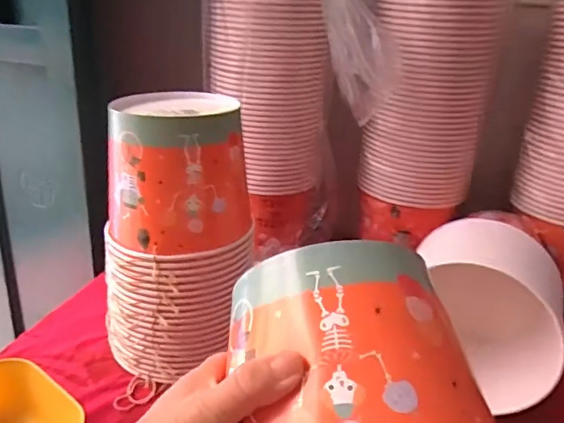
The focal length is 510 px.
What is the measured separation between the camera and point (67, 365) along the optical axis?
1.835 ft

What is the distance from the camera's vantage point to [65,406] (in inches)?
19.54

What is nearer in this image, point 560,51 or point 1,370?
point 1,370

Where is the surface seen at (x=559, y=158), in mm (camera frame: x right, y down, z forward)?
(362, -69, 679)

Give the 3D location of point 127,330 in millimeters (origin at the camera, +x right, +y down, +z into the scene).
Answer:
(-165, 127, 537)

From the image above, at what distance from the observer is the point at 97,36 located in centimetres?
67.8

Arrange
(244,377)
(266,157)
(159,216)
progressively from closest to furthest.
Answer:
(244,377), (159,216), (266,157)

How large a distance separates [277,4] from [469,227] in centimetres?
35.7

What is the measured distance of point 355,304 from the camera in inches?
10.50

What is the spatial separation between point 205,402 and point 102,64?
0.58m

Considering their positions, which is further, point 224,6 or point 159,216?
point 224,6

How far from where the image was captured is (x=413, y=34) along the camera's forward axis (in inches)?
25.34

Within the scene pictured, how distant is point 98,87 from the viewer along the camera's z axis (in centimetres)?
69.8

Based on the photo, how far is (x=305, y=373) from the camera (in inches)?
9.88

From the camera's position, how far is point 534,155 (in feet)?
2.31

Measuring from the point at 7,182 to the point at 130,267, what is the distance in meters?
0.45

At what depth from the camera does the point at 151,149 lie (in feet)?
1.51

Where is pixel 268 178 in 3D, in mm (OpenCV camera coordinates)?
(-20, -47, 732)

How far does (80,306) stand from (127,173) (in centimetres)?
25.4

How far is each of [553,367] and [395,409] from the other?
32.3 centimetres

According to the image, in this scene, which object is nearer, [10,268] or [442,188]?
[442,188]

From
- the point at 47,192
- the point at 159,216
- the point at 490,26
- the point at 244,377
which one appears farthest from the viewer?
the point at 47,192

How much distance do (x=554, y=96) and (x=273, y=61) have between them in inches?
14.37
